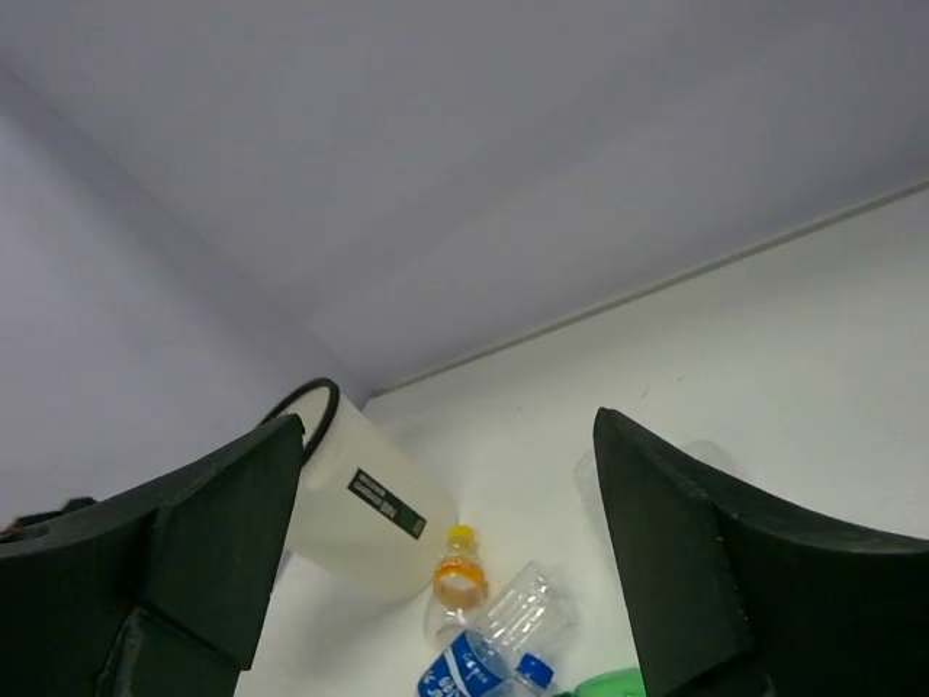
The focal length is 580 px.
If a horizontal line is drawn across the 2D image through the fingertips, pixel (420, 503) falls below it.
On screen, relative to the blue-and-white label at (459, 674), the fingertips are higher.
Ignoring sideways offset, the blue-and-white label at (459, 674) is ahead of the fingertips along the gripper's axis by 25 mm.
